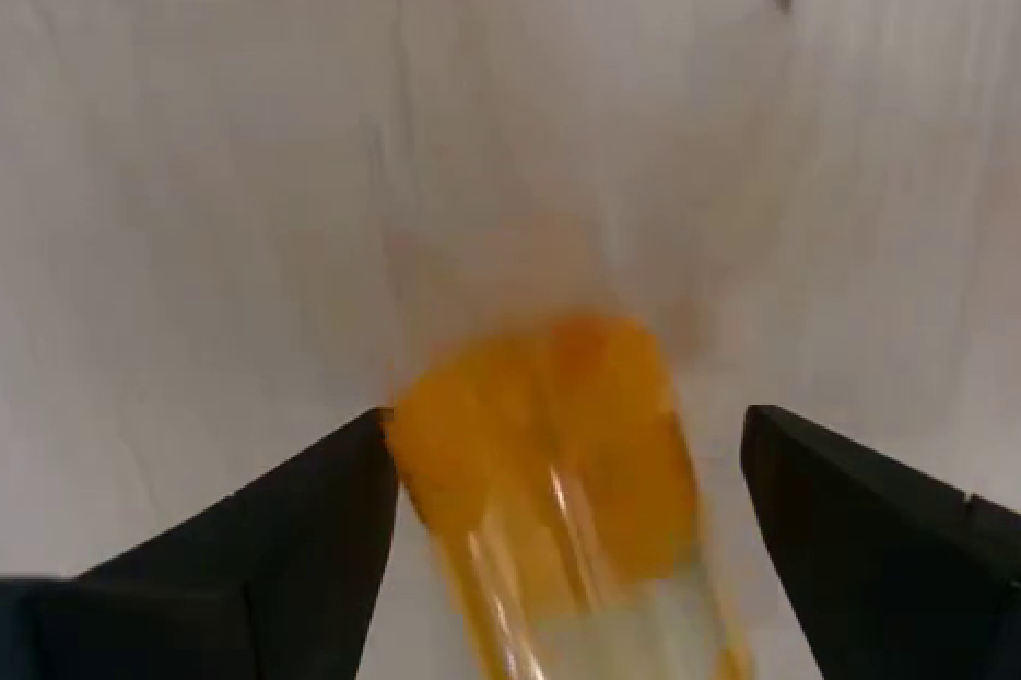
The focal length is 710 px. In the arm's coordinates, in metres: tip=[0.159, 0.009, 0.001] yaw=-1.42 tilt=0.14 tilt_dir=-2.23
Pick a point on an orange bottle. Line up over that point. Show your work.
Orange bottle: pixel (534, 436)
Going straight down, the gripper lands at: (566, 419)
Error right in the image ≈ -0.006 m
Error up in the image ≈ -0.003 m
Image right, in the arm's axes = (cos(yaw), sin(yaw)) = (cos(-1.42), sin(-1.42)) = (0.150, -0.989)
Image up, in the arm's axes = (-sin(yaw), cos(yaw)) = (0.989, 0.150)
Move = error right · image right + error up · image up = -0.006 · (0.150, -0.989) + (-0.003) · (0.989, 0.150) = (-0.004, 0.005) m
Target = tip + move = (0.159, 0.009) + (-0.004, 0.005) = (0.155, 0.014) m
Length of the move = √((-0.004)² + 0.005²) = 0.006 m
Lined up before moving (within 0.02 m)? 0.006 < 0.02, so yes
